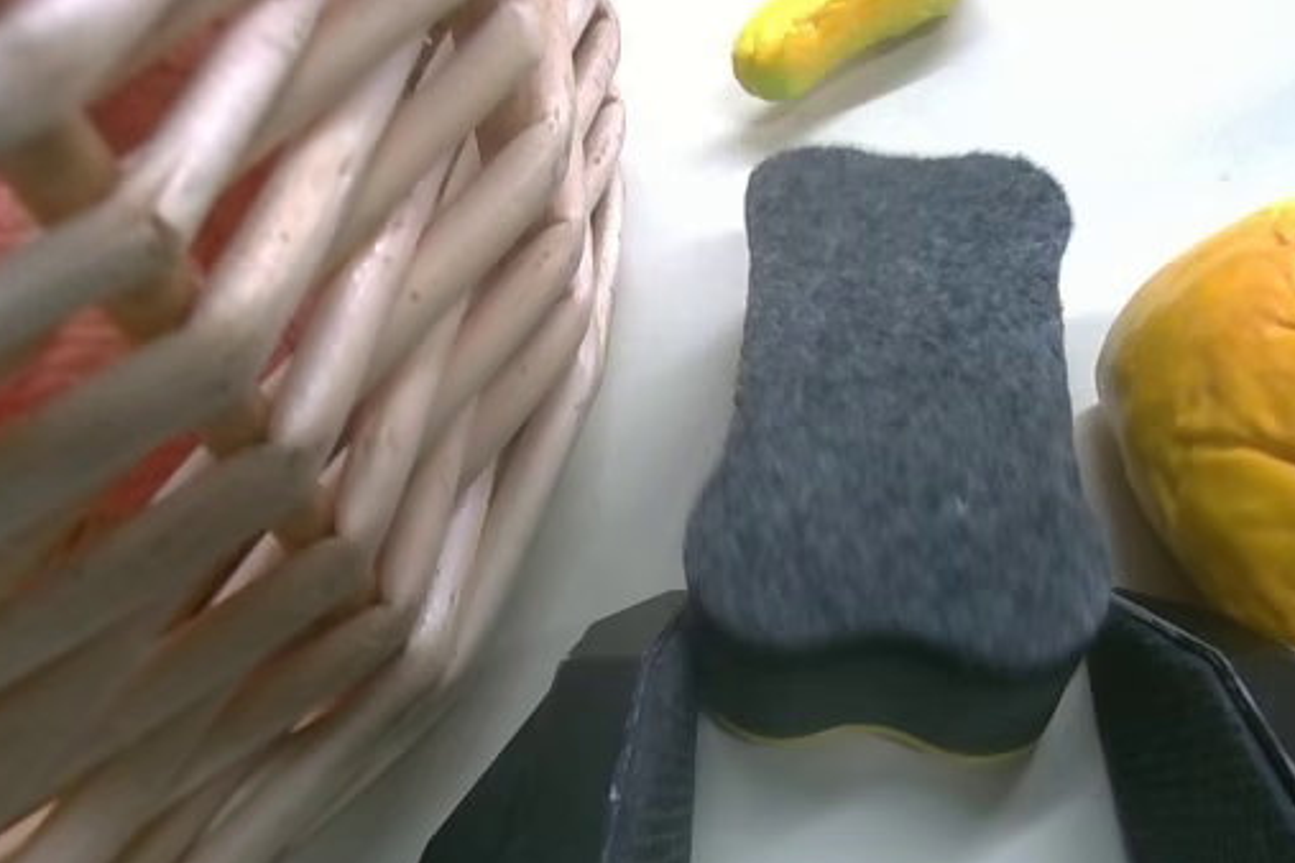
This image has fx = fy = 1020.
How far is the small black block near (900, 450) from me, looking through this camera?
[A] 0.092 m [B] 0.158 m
[A]
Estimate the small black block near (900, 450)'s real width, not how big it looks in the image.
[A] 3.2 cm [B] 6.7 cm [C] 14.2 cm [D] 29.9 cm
[A]
